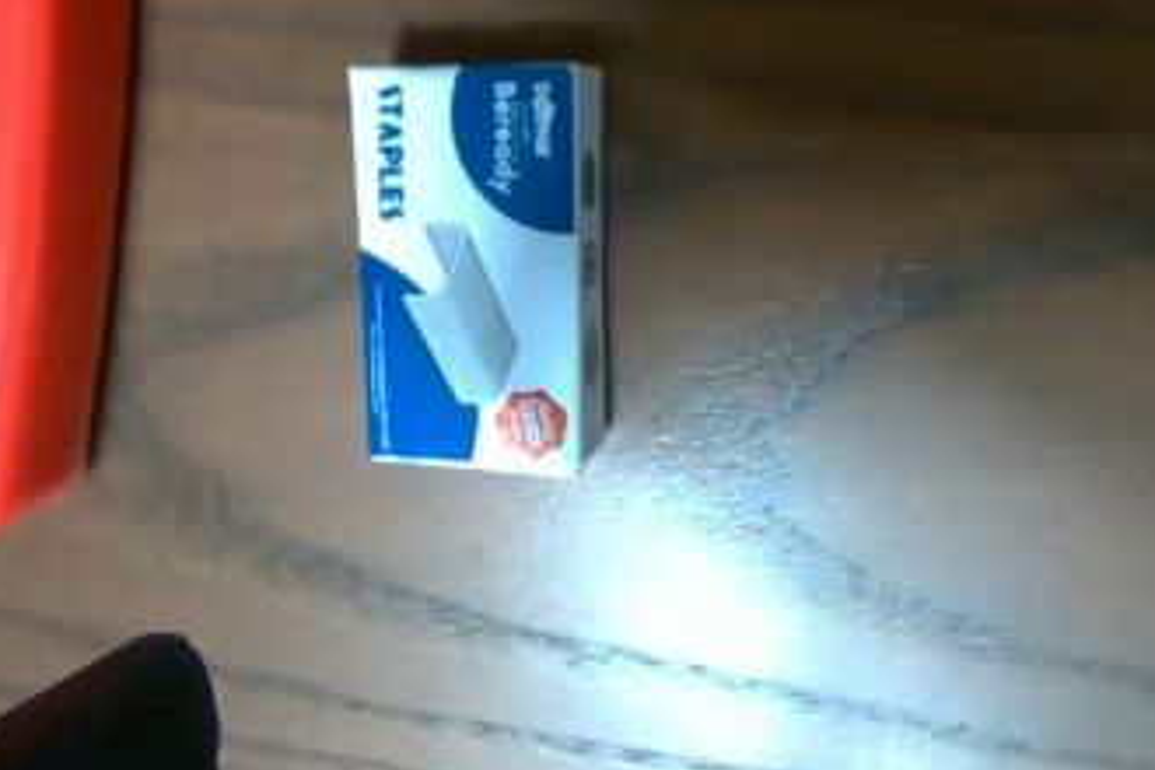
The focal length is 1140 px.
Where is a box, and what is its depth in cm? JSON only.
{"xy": [477, 134], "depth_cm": 14.0}
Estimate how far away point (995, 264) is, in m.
0.149
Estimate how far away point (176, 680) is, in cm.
9.0
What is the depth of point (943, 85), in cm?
14.6
